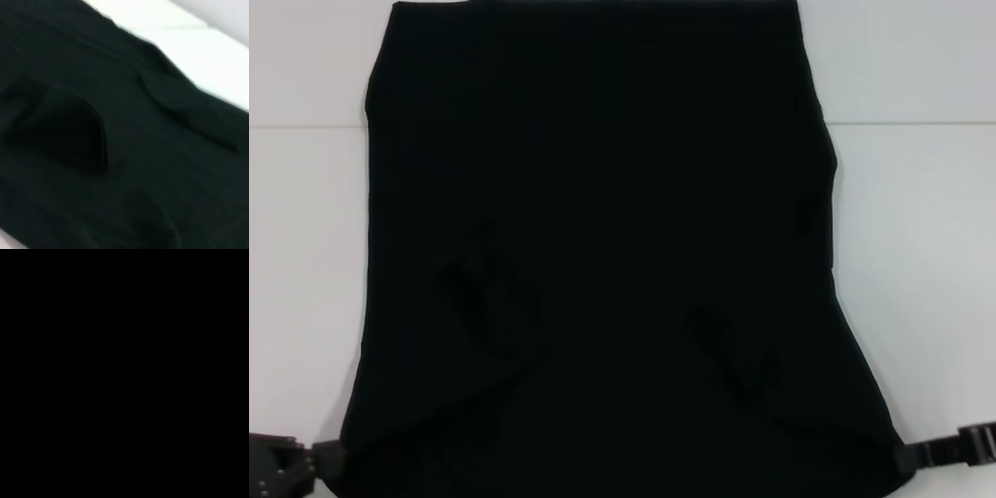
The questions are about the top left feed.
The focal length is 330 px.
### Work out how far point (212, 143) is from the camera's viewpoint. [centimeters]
Around 46.3 centimeters.

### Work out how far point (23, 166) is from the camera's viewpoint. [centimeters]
Around 30.9 centimeters.

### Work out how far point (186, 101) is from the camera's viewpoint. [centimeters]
Around 50.9 centimeters.

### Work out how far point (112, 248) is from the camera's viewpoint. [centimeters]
Around 27.9 centimeters.

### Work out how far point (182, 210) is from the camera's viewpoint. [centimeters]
Around 33.7 centimeters.

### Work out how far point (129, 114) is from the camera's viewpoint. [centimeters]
Around 44.8 centimeters.

